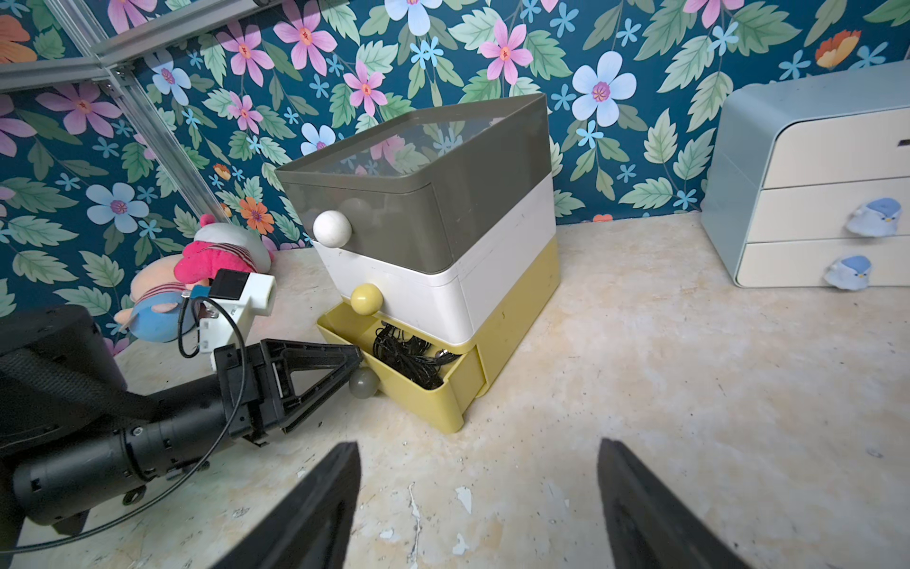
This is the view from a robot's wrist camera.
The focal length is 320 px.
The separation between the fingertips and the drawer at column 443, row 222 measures 15.4 cm.
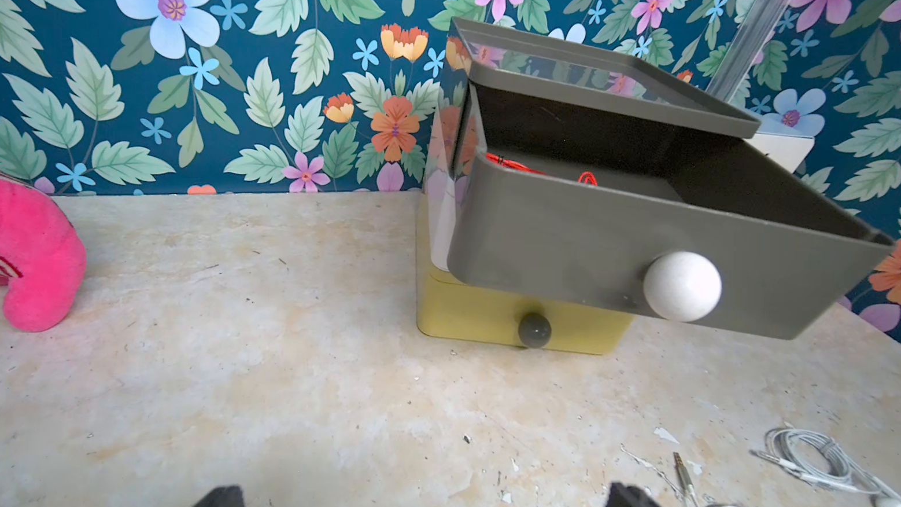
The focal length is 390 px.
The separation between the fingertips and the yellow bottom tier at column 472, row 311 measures 25.2 cm.
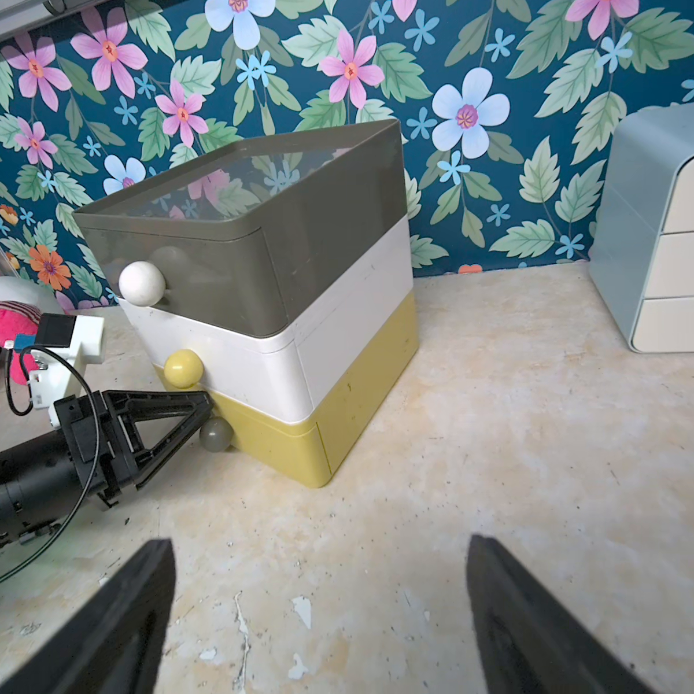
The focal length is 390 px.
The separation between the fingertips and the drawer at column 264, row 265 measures 15.2 cm.
